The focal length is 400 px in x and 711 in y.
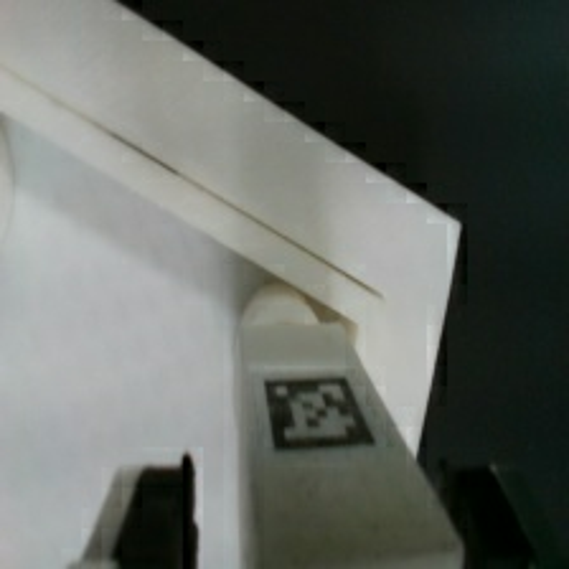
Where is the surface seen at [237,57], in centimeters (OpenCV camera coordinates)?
(-1.8, -4.5, 14.4)

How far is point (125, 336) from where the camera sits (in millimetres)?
144

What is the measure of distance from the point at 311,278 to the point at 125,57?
0.211 feet

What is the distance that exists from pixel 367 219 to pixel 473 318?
0.209 feet

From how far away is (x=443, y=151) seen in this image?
0.503 ft

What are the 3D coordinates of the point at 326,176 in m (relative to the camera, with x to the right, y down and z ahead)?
(0.011, -0.018, 0.121)

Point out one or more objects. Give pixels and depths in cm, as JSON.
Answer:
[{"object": "leg", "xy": [318, 420], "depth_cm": 7.3}, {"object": "large white panel", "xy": [153, 306], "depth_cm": 14.4}]

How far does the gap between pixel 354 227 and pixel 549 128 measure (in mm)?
91

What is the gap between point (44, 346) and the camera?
5.58 inches

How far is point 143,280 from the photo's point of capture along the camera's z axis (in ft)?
0.470

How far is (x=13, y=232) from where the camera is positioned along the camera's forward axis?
0.453ft

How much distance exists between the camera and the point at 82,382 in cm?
14.4

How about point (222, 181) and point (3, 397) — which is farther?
point (3, 397)

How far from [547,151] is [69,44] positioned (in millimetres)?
169

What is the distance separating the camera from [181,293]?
0.475ft

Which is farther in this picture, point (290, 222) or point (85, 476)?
point (85, 476)

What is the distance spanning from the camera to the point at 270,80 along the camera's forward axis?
145 mm
